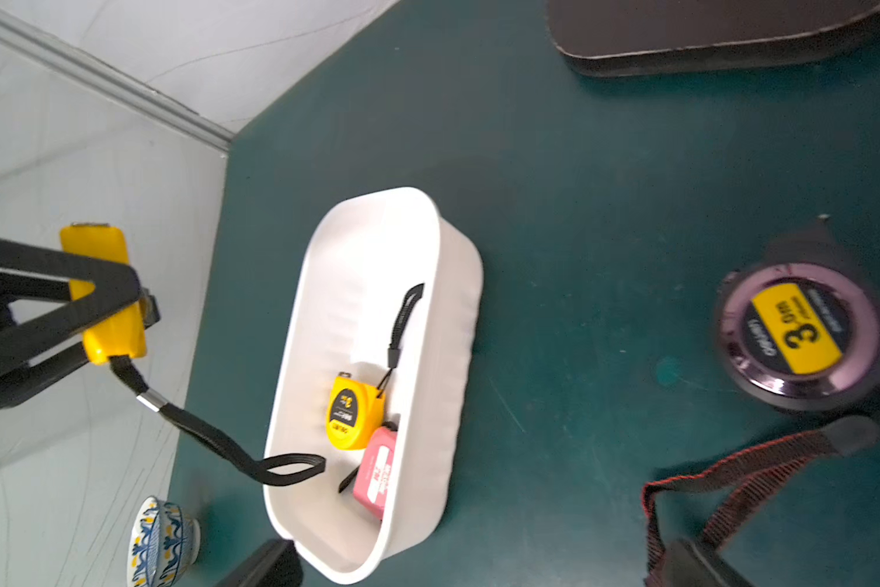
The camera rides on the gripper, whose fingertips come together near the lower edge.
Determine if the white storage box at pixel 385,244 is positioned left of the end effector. Yep.
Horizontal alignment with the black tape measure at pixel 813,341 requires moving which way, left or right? Right.
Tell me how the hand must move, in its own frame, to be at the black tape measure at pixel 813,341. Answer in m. Right by 0.128m; up by 0.021m; forward by 0.072m.
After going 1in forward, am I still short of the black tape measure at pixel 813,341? Yep.
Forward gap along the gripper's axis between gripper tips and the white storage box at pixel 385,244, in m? 0.308m.
